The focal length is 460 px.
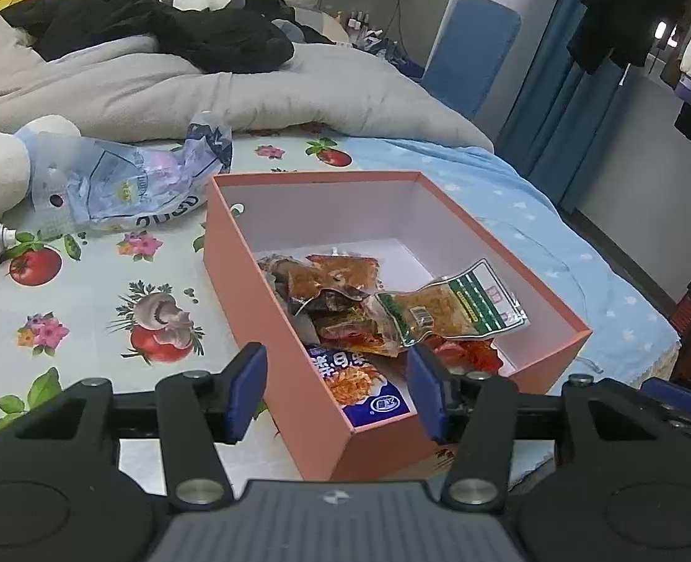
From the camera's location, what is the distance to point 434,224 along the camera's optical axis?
0.636 meters

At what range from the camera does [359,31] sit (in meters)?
2.088

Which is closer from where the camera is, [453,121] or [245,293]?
[245,293]

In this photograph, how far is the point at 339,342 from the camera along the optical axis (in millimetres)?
475

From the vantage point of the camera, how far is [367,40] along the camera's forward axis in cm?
206.4

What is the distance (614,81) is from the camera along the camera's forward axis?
74.13 inches

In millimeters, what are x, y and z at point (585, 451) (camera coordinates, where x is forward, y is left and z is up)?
(67, -40, -29)

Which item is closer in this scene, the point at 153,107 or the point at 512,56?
the point at 153,107

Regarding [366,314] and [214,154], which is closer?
[366,314]

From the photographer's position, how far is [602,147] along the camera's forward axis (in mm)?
2126

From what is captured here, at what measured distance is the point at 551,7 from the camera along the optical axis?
6.600 ft

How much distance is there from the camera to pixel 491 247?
55.1cm

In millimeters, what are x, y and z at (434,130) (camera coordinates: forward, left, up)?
(1024, -207, 347)

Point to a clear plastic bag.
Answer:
(134,178)

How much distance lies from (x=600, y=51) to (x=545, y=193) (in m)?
1.180

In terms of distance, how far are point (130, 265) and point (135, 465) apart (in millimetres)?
261

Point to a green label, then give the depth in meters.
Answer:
[463,299], 0.516 meters

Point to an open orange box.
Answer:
(271,285)

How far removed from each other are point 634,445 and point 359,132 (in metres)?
0.949

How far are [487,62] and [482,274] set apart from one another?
151.6 cm
